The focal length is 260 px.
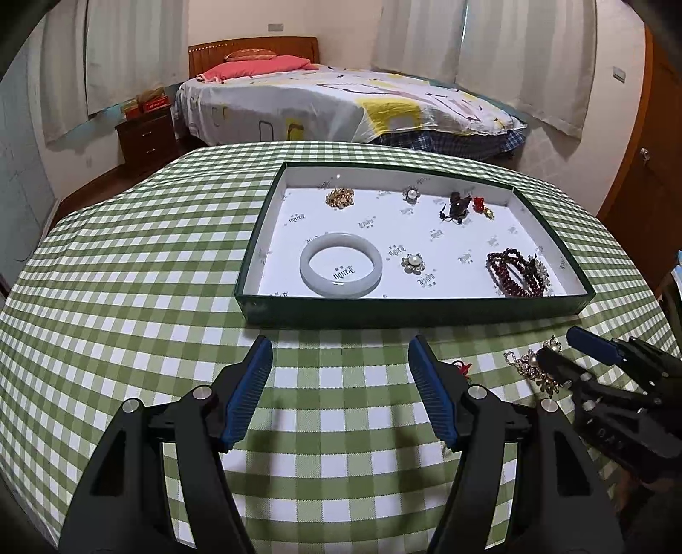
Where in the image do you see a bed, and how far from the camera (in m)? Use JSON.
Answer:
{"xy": [341, 102], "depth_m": 0.512}

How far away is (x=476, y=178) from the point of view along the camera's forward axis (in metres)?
0.314

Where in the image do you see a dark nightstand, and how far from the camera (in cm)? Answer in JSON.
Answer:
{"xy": [145, 139], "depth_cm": 135.6}

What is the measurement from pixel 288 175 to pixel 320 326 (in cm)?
21.2

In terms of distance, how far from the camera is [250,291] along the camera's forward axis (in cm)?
18.4

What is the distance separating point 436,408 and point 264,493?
11.1cm

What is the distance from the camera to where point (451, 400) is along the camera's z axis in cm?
7.4

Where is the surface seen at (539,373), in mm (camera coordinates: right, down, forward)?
(158, 79, 154)

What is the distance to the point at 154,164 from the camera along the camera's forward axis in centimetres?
153.7

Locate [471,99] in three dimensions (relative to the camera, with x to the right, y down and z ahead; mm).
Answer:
(758, -1025, 1146)

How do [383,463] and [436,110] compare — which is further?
[436,110]

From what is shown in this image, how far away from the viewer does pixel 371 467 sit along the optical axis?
12.1cm

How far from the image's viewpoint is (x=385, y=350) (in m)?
0.176

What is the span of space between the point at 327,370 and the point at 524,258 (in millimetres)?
257

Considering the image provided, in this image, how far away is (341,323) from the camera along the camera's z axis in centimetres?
18.0

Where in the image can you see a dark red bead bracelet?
(516, 273)

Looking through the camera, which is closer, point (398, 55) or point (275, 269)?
point (275, 269)

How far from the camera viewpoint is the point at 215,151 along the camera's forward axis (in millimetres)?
473

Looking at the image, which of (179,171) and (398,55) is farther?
(398,55)

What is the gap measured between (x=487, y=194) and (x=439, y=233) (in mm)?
138

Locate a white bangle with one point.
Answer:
[341,271]

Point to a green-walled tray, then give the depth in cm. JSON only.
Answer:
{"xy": [409, 313], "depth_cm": 17.3}

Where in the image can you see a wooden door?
(648, 179)
